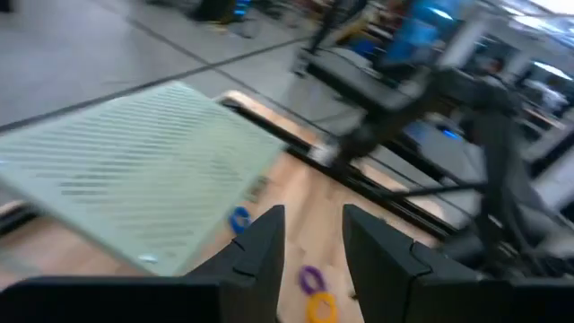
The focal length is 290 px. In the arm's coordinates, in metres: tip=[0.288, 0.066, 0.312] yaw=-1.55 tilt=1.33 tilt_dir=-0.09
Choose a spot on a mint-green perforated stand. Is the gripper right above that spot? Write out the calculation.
Mint-green perforated stand: at (138, 169)
Where the gripper would land: below the picture
Error right in the picture ≈ -0.124 m
Error up in the picture ≈ 0.188 m
Picture right, in the arm's axes = (cos(yaw), sin(yaw)) = (cos(-1.55), sin(-1.55)) = (0.021, -1.000)
Picture up, in the arm's axes = (-sin(yaw), cos(yaw)) = (1.000, 0.021)
Move = error right × picture right + error up × picture up = -0.124 × (0.021, -1.000) + 0.188 × (1.000, 0.021) = (0.185, 0.128) m
Target = tip + move = (0.288, 0.066) + (0.185, 0.128) = (0.473, 0.194) m
Distance to move = √(0.185² + 0.128²) = 0.225 m
Lined up (within 0.02 m)? 0.225 ≥ 0.02, so no
